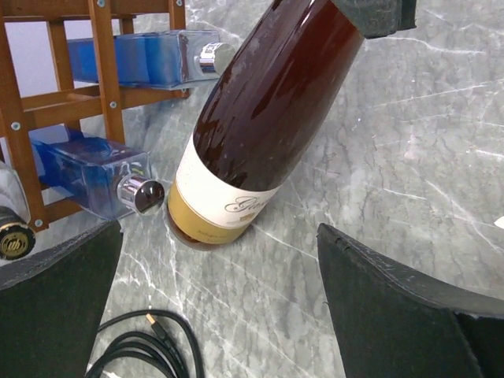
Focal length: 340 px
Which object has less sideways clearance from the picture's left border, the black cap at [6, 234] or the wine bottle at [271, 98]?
the black cap
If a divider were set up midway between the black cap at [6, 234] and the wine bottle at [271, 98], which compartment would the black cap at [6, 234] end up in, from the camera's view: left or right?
left
